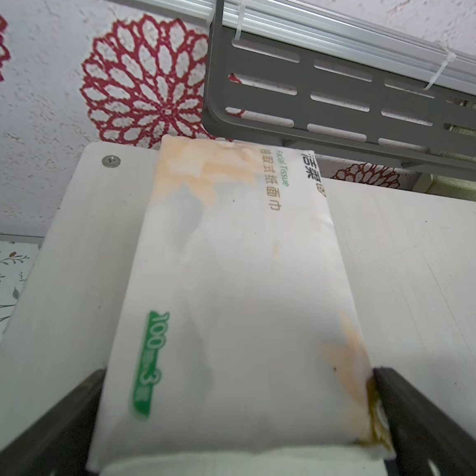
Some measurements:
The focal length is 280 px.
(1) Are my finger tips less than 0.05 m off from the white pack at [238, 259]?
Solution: yes
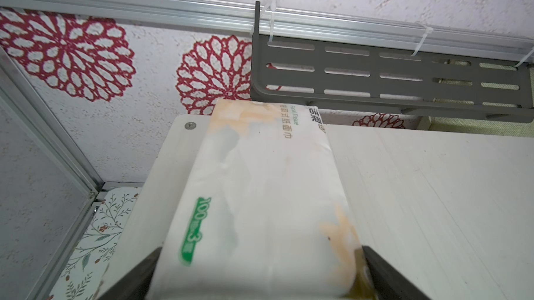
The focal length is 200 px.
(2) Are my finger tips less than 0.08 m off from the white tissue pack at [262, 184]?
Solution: yes
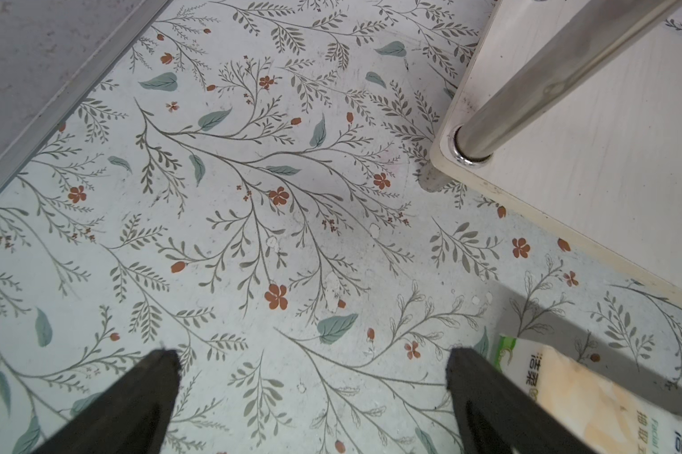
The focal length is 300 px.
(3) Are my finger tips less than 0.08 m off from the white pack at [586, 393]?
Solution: no
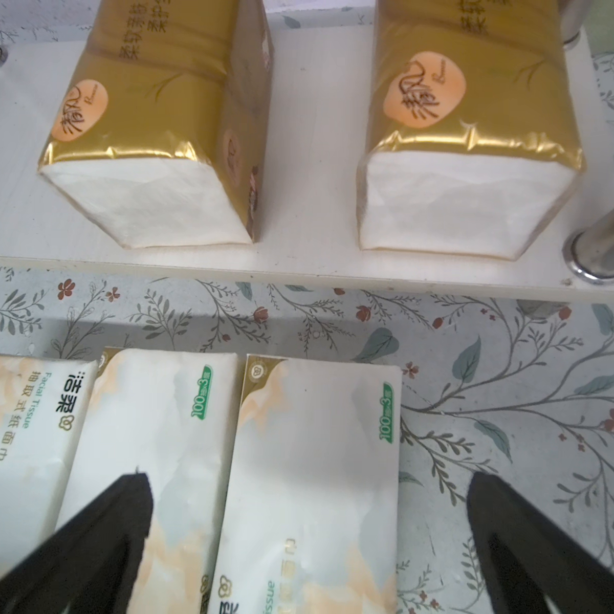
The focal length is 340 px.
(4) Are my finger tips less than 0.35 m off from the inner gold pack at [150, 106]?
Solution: yes
